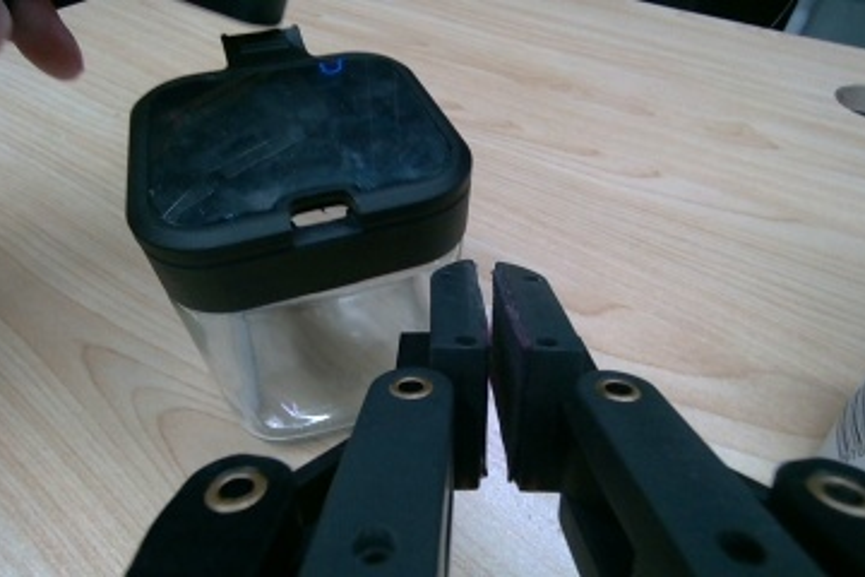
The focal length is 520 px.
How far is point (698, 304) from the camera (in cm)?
20.3
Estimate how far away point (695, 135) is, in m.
0.287
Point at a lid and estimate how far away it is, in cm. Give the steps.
Position in the image: (287, 138)
Edges: (128, 197), (448, 122)
Apparent size = √((448 - 128)² + (197 - 122)²) = 329 px
Real size ≈ 7.2 cm
Distance from the camera = focal length × real size / apparent size = 520 × 7.2 / 329 = 11.4 cm
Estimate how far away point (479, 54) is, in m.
0.356
